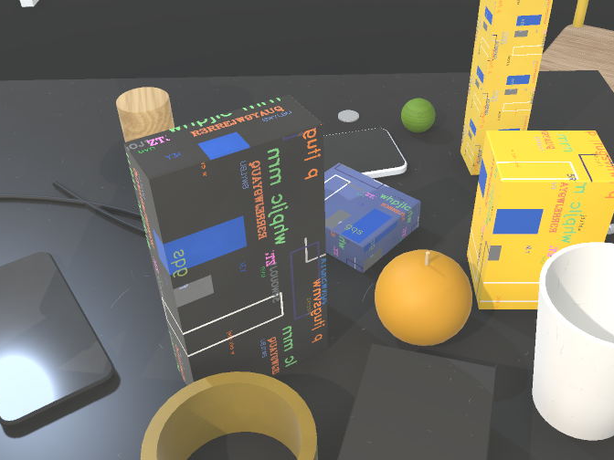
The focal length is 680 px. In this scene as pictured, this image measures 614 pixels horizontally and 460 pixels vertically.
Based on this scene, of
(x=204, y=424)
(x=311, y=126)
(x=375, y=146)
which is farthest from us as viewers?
(x=375, y=146)

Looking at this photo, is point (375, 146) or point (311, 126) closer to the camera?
point (311, 126)

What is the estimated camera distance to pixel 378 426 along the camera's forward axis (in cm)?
35.9

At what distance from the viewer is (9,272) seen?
0.531m

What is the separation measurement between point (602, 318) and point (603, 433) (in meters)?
0.070

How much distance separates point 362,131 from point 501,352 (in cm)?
28.8

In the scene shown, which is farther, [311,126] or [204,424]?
[204,424]

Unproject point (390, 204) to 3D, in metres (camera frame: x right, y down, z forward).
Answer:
(0.068, -0.020, 0.549)

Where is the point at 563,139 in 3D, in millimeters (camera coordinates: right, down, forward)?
(173, -62, 455)

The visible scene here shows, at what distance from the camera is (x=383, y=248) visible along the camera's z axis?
537 mm

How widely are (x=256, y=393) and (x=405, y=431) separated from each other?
0.298 feet

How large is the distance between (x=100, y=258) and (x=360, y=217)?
20.9cm

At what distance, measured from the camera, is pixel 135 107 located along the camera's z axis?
1.969 feet

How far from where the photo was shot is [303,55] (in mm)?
2846

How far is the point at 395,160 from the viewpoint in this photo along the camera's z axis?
2.076ft

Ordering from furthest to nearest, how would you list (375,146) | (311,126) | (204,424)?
(375,146) → (204,424) → (311,126)

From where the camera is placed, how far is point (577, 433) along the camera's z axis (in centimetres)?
40.5

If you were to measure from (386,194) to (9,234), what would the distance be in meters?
0.315

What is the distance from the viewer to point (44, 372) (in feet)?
1.492

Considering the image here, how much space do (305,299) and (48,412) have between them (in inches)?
6.92

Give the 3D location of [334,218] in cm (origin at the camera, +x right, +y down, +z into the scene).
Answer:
(2.2, -0.9, 53.8)

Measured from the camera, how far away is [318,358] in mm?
466
